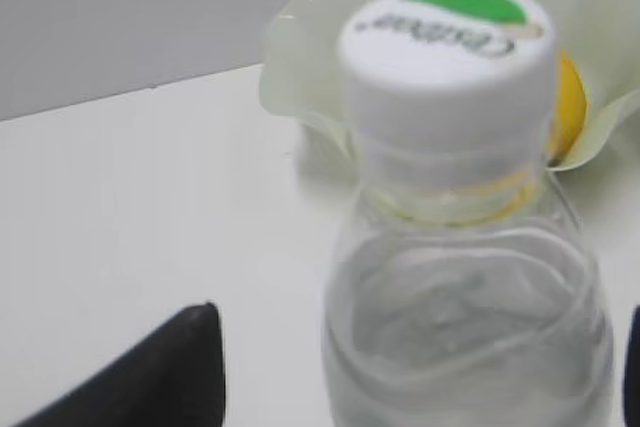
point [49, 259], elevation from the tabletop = 0 cm
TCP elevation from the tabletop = 12 cm
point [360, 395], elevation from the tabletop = 12 cm
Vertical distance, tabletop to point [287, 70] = 5 cm
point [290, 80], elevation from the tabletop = 4 cm
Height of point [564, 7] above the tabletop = 3 cm
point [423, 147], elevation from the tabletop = 16 cm
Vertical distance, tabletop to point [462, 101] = 17 cm
